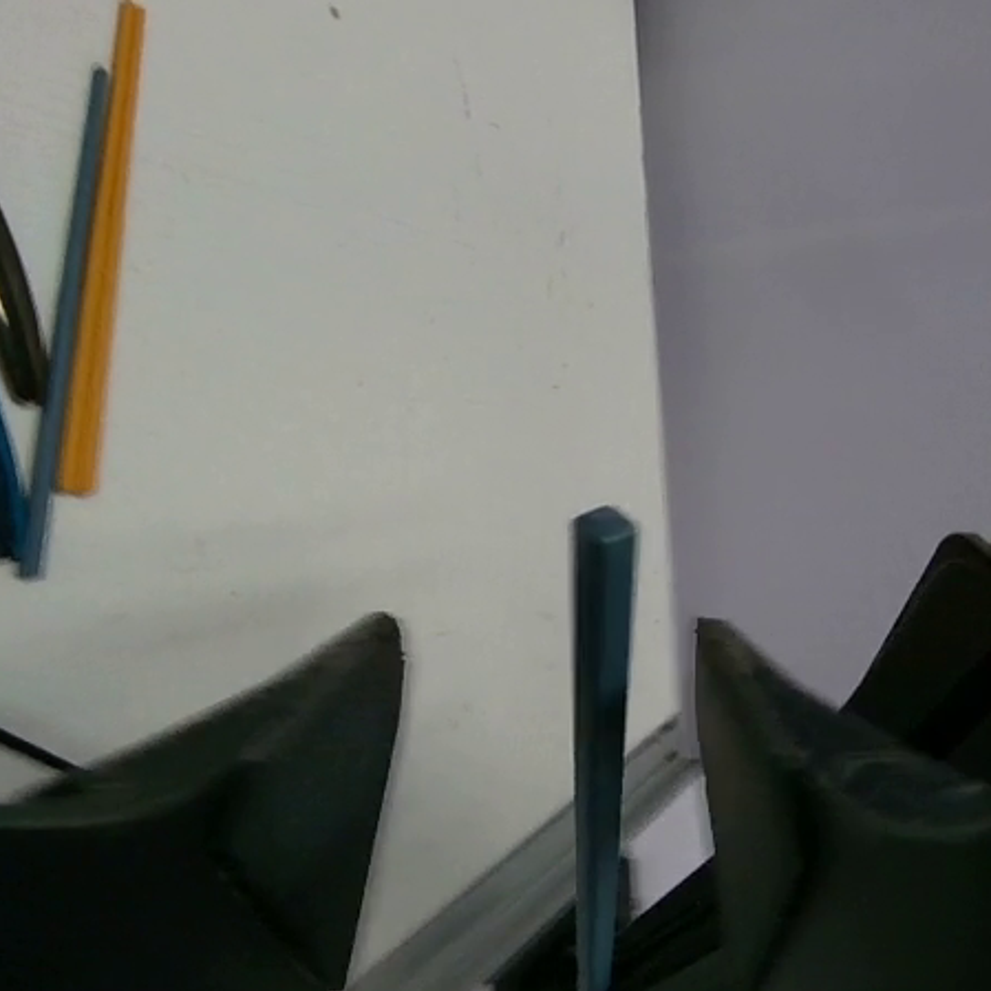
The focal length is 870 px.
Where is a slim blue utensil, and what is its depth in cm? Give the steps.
Position in the image: (91, 153)
Edge pixels: (29, 578), (104, 71)
Apparent span = √((104 − 29)² + (578 − 71)²) = 513 px
Actual span ≈ 18.7 cm
Distance from the camera = focal length × actual span / apparent span = 870 × 18.7 / 513 = 31.7 cm
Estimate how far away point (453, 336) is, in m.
0.507
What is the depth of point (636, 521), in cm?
73.3
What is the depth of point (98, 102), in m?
0.314
